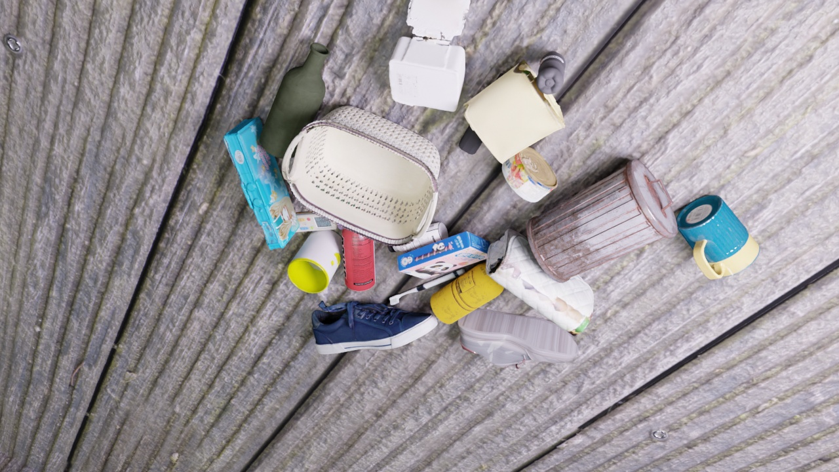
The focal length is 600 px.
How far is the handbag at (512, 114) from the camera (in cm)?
89.8
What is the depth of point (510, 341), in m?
1.138
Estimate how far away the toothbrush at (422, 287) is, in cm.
120.0
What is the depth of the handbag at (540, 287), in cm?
104.4
